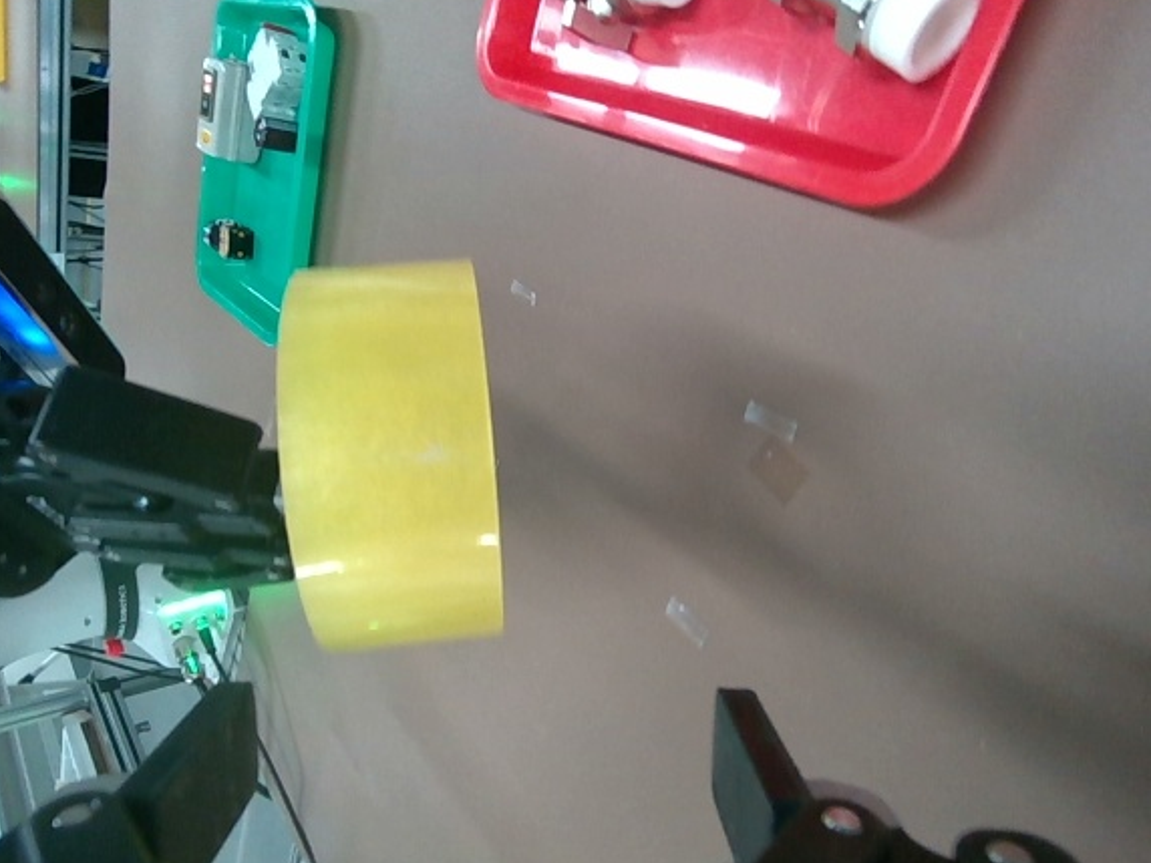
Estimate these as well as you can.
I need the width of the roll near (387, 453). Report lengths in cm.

6.0 cm

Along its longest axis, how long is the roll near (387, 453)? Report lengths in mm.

119 mm

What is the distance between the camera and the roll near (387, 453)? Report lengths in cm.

21.9 cm

